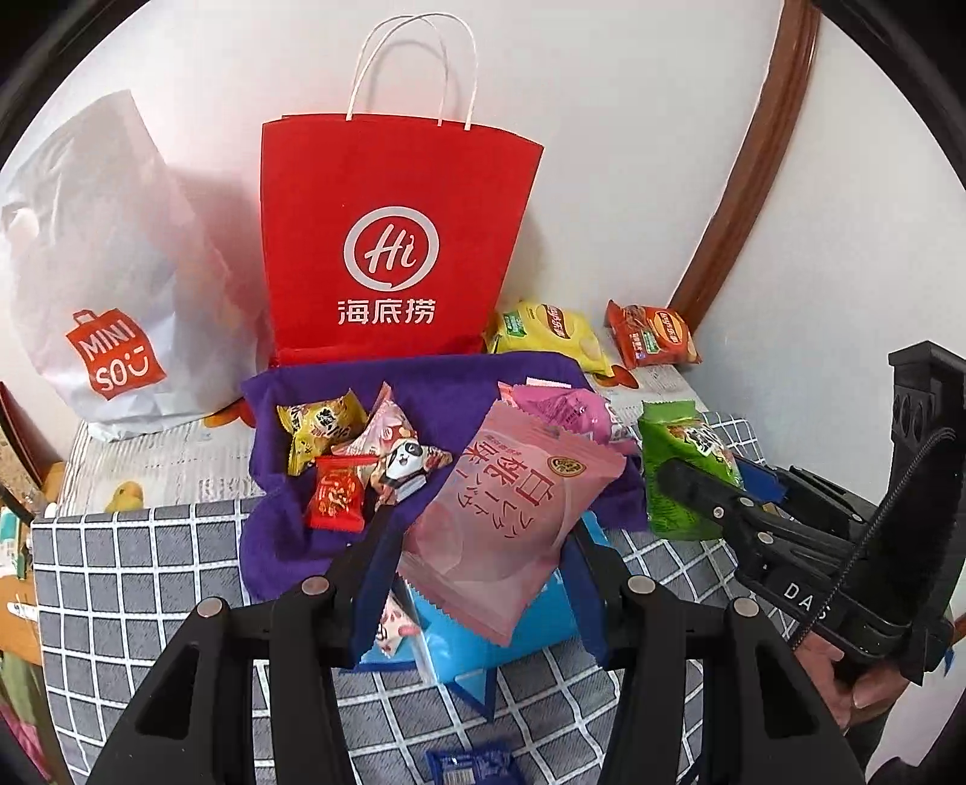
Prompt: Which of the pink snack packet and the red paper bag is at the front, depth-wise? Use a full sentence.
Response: Of the pink snack packet and the red paper bag, the lower depth value goes to the pink snack packet.

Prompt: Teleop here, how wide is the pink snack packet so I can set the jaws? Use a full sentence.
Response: A grasp on the pink snack packet requires a jaw opening of about 4.0 cm.

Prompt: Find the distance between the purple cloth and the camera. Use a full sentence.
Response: The camera's distance to the purple cloth comes out to 39.9 cm.

